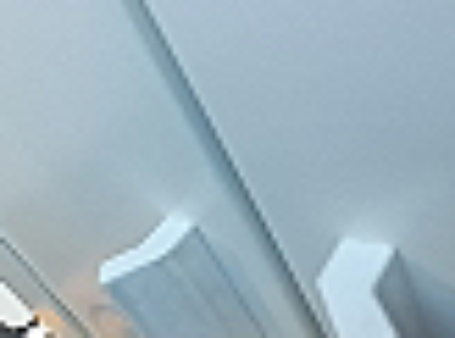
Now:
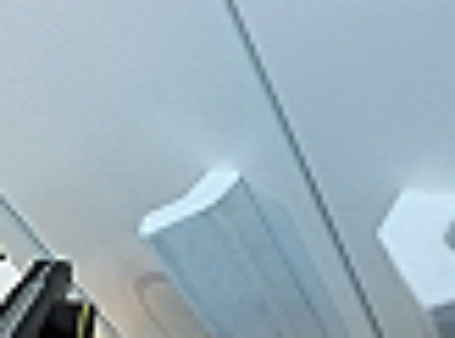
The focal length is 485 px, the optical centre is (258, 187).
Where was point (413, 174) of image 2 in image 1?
[345, 233]
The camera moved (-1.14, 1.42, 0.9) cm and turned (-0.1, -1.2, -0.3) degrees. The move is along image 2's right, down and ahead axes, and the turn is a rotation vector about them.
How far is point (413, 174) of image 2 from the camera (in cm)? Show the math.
Match in image 1: (345, 233)
Lens distortion: small
Corrected for the turn = (345, 233) rotated by (0.1, 1.2, 0.3) degrees = (355, 233)
Shift in y = 233 - 174 = 59 px
Pixels from centre = 233 - 187 = 46 px
Depth = (focal length * move down - pixels from centre * move ahead) / shift = (485 * 1.42 - 46 * 0.9) / 59 = (688.7 - 41.4) / 59 = 647.3 / 59 = 11.0 cm
